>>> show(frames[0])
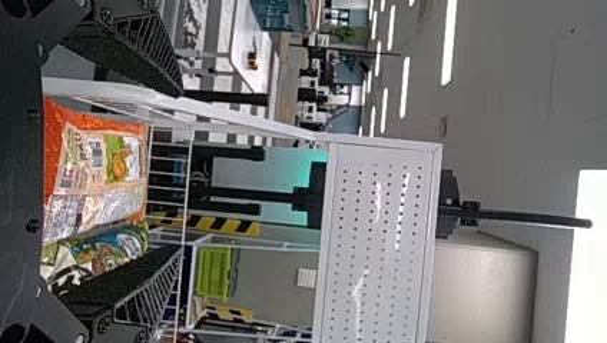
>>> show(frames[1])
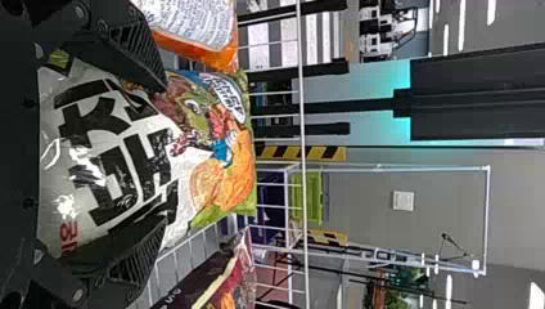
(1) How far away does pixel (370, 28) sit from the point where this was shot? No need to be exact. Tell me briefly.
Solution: 27 ft, roughly.
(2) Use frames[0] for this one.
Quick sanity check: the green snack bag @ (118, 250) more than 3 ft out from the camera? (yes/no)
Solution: No.
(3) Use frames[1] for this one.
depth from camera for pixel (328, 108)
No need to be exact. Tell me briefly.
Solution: The depth is 4 ft.
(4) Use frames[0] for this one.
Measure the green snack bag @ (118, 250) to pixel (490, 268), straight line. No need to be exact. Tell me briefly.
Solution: About 8 ft apart.
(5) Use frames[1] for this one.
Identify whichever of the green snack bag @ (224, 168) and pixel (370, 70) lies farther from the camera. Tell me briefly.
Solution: Pixel (370, 70), I'd say.
